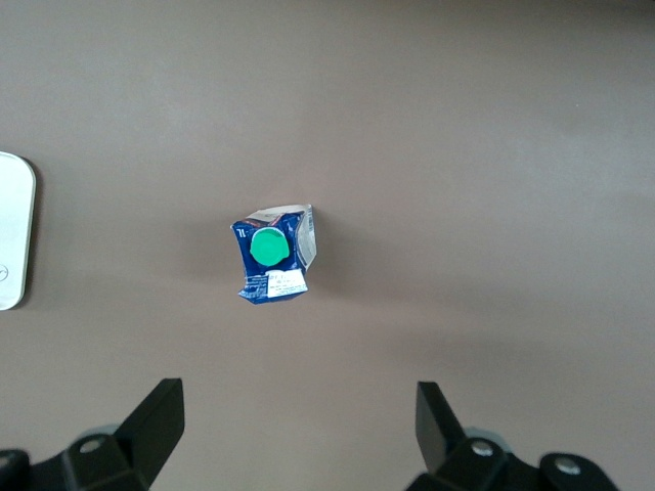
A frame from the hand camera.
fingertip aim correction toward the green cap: Left 0.041 metres, up 0.039 metres.
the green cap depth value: 0.350 metres.
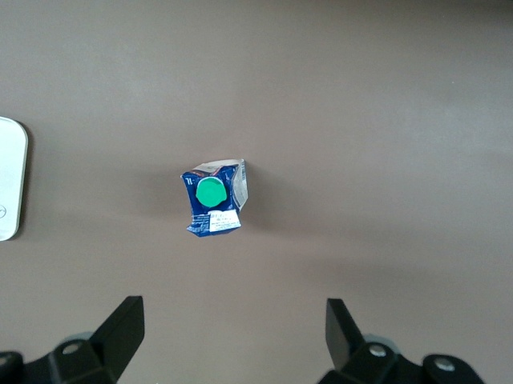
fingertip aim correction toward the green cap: Left 0.041 metres, up 0.040 metres.
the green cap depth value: 0.349 metres.
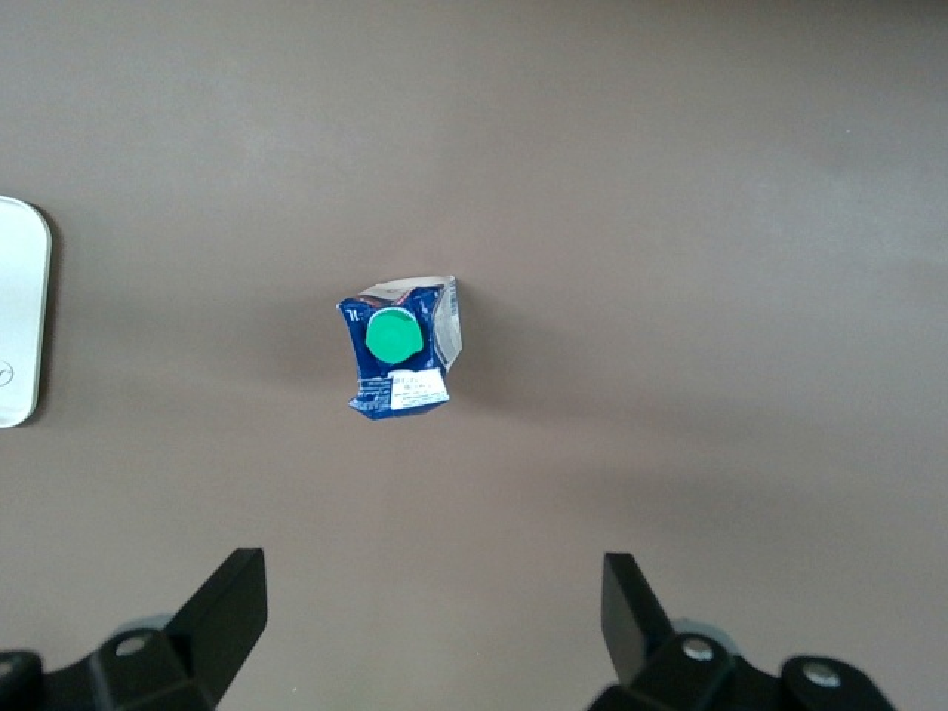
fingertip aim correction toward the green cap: Left 0.038 metres, up 0.049 metres.
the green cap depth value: 0.346 metres.
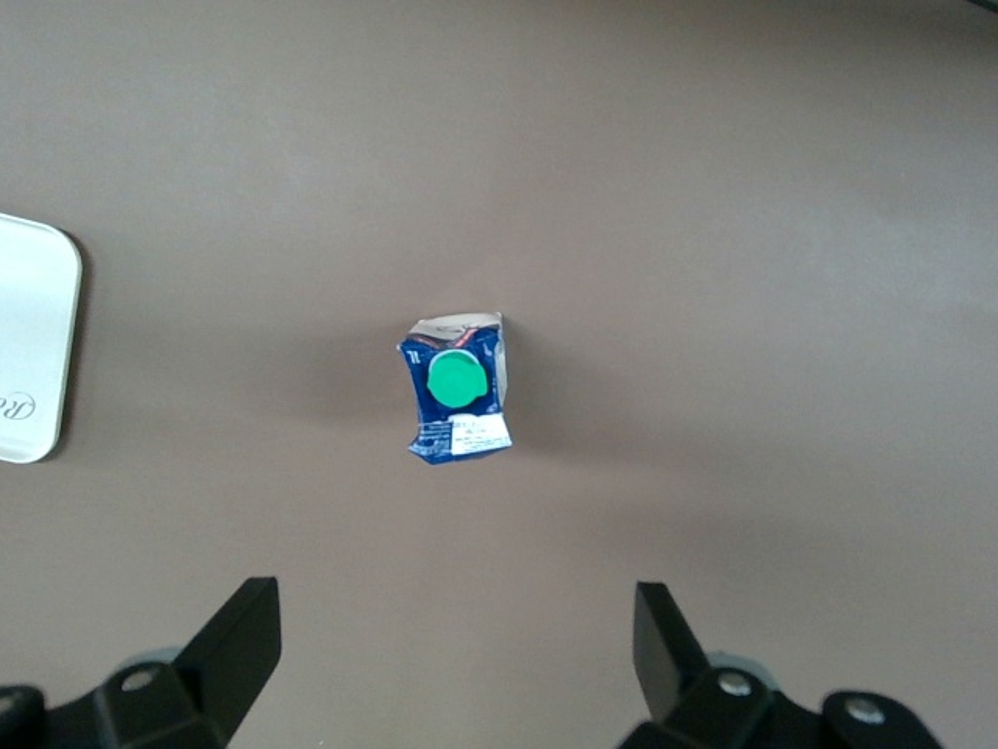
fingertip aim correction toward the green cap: Left 0.013 metres, up 0.034 metres.
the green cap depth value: 0.356 metres.
